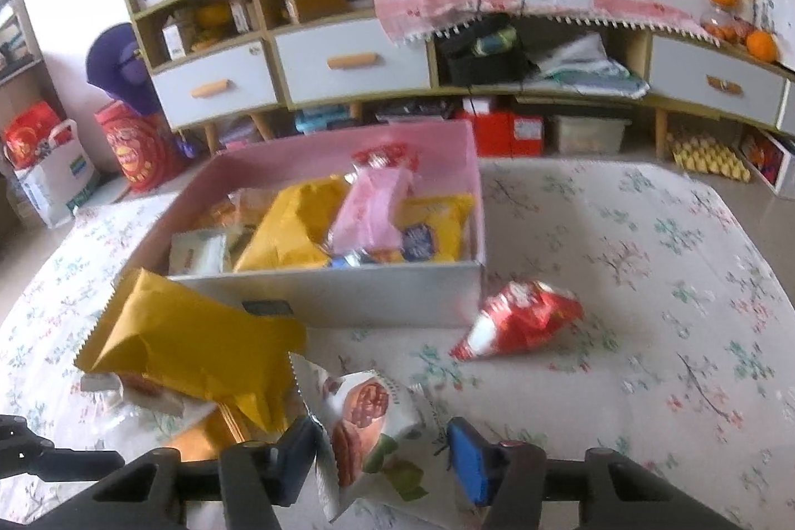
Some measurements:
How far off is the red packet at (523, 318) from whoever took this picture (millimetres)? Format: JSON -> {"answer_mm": 196}
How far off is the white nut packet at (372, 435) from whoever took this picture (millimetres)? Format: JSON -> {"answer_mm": 118}
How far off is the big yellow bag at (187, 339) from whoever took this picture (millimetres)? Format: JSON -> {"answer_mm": 186}
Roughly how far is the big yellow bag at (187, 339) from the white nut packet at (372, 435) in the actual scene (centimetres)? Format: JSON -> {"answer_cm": 11.8}
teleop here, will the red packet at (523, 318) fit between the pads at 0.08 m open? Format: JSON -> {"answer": true}
